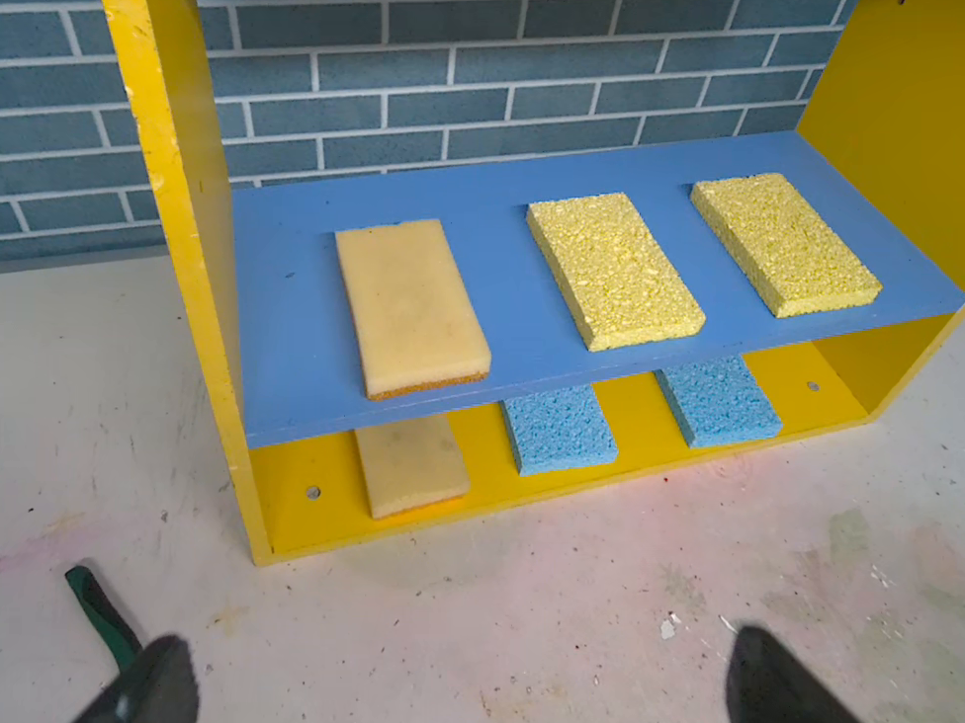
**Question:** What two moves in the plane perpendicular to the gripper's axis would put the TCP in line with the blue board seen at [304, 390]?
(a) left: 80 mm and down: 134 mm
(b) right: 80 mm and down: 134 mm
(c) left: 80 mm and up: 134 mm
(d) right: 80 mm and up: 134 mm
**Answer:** (a)

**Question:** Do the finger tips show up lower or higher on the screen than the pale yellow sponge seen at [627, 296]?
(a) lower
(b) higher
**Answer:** (a)

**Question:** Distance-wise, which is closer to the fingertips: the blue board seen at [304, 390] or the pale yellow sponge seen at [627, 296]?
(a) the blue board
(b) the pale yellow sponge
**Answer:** (a)

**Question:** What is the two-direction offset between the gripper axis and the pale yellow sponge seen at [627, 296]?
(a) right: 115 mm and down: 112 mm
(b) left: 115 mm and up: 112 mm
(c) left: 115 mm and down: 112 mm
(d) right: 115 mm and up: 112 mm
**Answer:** (a)

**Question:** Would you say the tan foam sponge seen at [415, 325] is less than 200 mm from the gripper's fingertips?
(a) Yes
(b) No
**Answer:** (b)

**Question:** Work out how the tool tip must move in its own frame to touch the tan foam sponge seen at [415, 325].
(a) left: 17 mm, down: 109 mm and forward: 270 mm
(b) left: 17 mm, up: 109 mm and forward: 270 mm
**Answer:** (a)

